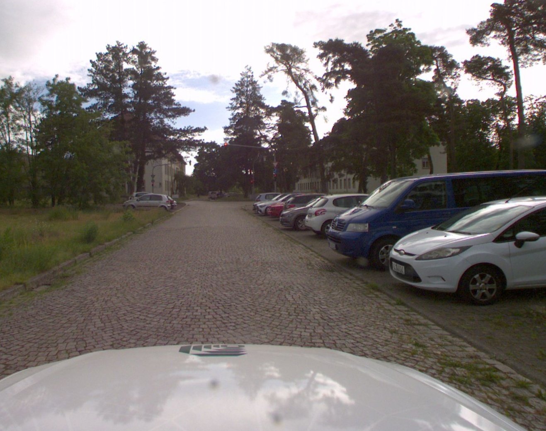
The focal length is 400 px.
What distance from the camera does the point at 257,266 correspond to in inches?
338

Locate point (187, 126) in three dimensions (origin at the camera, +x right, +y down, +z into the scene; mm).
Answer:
(-11666, -11681, 52000)

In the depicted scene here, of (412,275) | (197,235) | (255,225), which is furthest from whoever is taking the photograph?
(255,225)

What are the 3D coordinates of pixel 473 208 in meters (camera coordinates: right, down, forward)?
(3.37, -0.14, 7.69)

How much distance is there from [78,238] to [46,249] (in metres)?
3.63

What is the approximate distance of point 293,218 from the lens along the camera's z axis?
16894 mm

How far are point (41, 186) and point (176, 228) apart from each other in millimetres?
16242

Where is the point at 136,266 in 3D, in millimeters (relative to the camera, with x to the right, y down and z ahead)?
(-2982, 1079, 8336)

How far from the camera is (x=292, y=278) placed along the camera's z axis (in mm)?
7571

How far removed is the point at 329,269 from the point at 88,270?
5105 millimetres

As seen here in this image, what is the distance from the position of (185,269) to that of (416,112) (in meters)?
28.8

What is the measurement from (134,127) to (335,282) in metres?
44.7

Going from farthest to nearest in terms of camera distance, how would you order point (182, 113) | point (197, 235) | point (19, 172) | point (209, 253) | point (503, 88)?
point (503, 88)
point (182, 113)
point (19, 172)
point (197, 235)
point (209, 253)

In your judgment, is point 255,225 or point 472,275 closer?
point 472,275

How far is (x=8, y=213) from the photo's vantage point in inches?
903

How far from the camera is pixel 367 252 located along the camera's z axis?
871 centimetres

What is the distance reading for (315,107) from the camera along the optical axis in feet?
172

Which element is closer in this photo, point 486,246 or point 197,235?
point 486,246

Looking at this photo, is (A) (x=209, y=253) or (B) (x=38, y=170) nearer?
(A) (x=209, y=253)

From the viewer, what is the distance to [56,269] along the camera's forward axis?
774 cm

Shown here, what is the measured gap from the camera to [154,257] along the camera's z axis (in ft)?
30.5

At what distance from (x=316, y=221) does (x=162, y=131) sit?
38.8 m

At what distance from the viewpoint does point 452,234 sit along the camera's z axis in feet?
22.1
